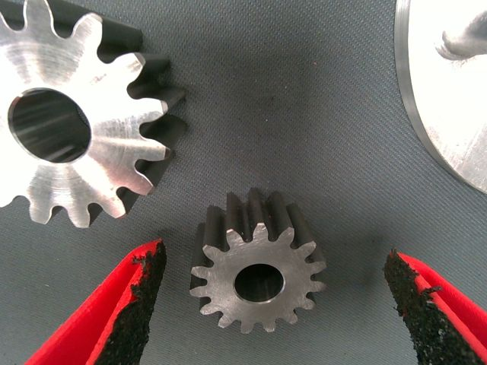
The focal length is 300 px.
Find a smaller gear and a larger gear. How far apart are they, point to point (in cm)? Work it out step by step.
Smaller gear: pixel (259, 245), depth ≈ 8.5 cm
Larger gear: pixel (42, 62), depth ≈ 5.9 cm
Offset across the image ≈ 6.1 cm
Depth offset = 8.5 − 5.9 = 2.6 cm
Straight-line distance = √(offset across the image² + depth offset²) = √(6.1² + 2.6²) = 6.6 cm
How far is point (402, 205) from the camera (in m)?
0.113
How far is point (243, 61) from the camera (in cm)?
8.9
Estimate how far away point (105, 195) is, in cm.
7.0
